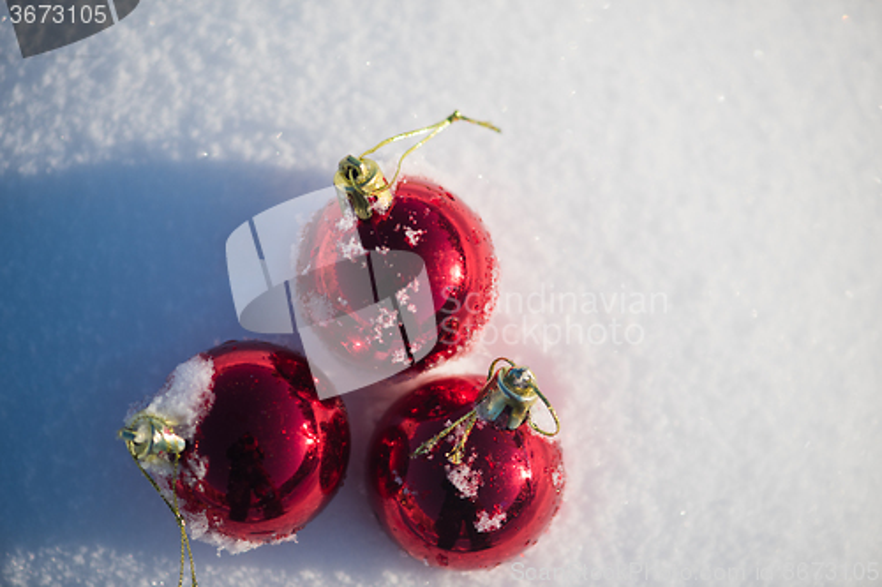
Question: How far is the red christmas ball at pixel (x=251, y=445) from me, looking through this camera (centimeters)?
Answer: 18.2 centimeters.

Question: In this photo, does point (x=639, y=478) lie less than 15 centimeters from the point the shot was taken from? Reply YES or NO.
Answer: NO

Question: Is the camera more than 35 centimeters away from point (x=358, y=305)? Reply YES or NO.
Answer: NO

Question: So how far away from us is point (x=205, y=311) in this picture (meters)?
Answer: 0.239 meters.

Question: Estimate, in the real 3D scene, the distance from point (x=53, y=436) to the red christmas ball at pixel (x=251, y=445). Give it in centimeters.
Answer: I'd say 10.8 centimeters.

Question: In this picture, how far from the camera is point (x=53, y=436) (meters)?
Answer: 0.238 meters.

